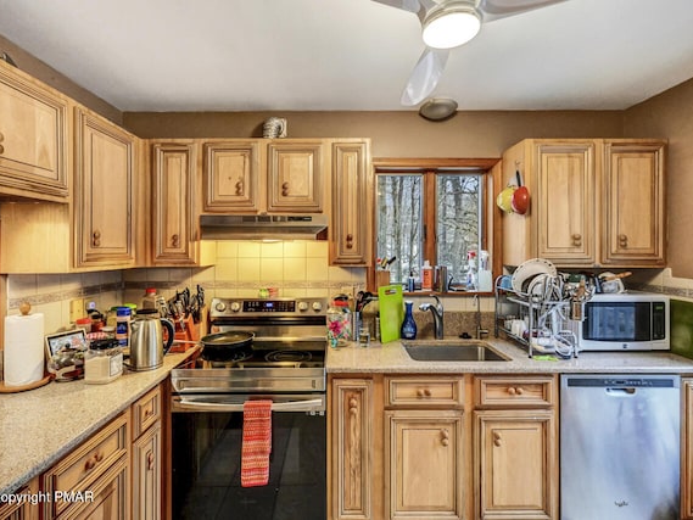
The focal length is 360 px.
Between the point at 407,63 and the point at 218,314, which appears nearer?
the point at 407,63

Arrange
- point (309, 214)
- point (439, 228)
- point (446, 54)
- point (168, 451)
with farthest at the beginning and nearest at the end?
point (439, 228) > point (309, 214) > point (168, 451) > point (446, 54)

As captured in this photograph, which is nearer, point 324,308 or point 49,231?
point 49,231

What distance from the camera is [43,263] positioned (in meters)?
1.59

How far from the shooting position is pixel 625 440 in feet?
6.33

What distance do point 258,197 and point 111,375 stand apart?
123 centimetres

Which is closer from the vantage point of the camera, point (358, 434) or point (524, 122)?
point (358, 434)

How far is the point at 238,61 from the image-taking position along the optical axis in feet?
6.10

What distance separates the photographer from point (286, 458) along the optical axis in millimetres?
1800

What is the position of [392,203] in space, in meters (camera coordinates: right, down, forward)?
(0.34, -0.41, 2.69)

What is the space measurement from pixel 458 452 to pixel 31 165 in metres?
2.34

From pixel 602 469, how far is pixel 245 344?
79.8 inches

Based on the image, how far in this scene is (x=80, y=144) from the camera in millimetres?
1626

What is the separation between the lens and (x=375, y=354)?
2.12 meters

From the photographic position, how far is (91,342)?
5.49 feet

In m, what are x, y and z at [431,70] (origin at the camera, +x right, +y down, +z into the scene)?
(0.35, -0.78, 1.50)

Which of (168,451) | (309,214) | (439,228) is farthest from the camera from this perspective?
(439,228)

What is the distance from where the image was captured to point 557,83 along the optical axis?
2185 millimetres

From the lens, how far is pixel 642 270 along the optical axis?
8.20 ft

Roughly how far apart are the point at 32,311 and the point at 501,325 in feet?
9.07

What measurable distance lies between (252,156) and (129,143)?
27.7 inches

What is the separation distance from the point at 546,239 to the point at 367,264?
1.10 meters

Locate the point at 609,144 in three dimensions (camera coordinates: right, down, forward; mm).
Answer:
(1592, -703, 2275)
